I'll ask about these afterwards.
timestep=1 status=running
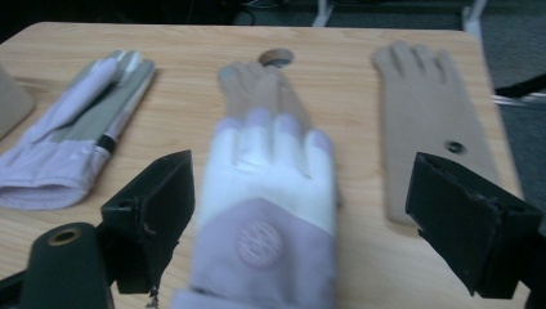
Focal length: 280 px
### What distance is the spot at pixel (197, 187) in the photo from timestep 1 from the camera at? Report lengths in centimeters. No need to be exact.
~26 centimetres

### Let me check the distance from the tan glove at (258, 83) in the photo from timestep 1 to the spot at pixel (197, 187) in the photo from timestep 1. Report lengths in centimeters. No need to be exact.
~13 centimetres

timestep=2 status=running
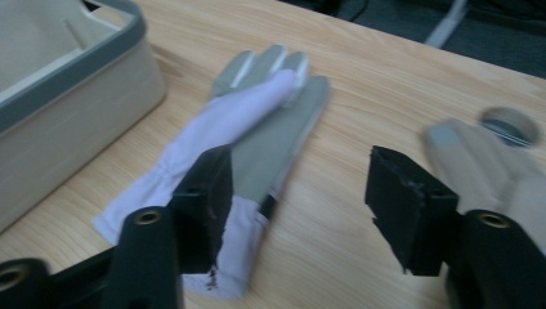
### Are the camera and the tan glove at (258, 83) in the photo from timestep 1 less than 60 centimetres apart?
yes

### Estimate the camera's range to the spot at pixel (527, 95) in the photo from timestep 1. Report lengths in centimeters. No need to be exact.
~105 centimetres

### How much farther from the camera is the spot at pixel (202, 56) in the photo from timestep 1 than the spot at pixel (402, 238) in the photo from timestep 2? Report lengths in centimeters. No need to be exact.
33 centimetres

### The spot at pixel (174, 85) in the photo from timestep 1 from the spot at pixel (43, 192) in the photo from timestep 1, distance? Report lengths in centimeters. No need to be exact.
~19 centimetres

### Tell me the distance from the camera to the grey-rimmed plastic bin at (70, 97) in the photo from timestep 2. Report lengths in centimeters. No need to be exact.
~21 centimetres

